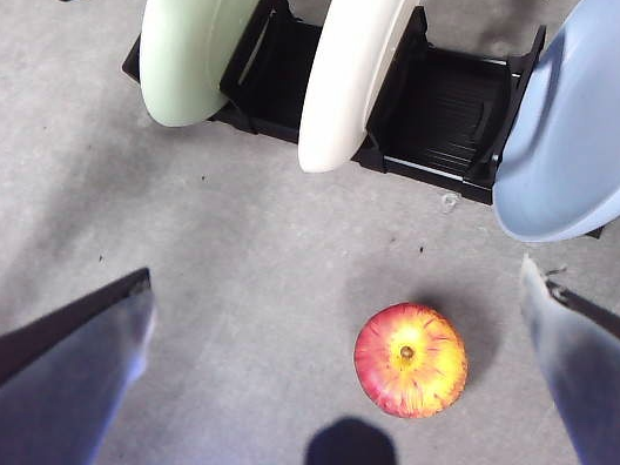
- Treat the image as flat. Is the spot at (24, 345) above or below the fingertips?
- below
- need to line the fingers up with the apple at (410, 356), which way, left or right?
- right
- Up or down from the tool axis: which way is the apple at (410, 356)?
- down
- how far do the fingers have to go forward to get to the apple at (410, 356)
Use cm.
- approx. 15.1 centimeters
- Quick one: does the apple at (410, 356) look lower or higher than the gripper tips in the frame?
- lower
